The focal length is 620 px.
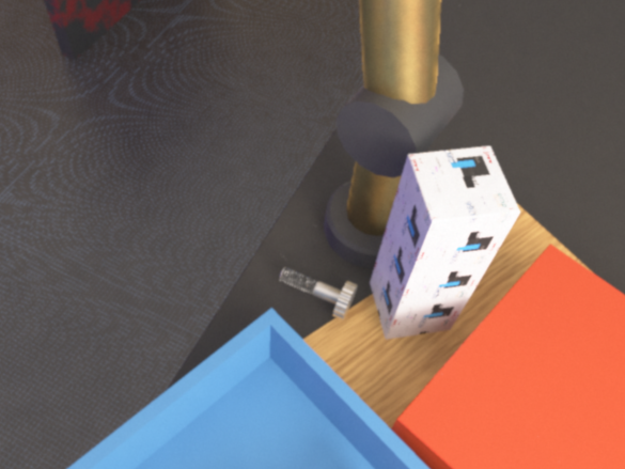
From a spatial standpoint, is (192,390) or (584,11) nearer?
(192,390)

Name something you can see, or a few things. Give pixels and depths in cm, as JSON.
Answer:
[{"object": "box", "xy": [440, 238], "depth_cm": 47.4}, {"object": "bolt", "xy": [323, 291], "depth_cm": 61.9}]

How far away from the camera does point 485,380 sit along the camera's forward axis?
51.5 centimetres

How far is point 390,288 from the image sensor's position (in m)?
0.582

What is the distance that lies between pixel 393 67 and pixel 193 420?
0.353 metres

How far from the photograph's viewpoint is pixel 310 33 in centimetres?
203.7

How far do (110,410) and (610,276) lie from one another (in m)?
1.033

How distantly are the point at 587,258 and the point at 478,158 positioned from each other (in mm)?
287

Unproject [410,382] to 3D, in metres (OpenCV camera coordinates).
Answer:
(0.095, 0.143, 0.599)

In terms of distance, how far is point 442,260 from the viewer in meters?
0.504

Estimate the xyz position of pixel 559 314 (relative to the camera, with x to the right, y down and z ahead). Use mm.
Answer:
(219, 71, 555)

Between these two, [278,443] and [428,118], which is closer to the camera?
[428,118]

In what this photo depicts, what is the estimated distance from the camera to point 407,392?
0.594 m

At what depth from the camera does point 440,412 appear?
1.631 ft

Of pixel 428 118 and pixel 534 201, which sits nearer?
pixel 428 118

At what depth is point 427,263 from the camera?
504mm

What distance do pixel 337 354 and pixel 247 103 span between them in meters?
1.350

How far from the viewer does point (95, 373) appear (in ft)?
4.434
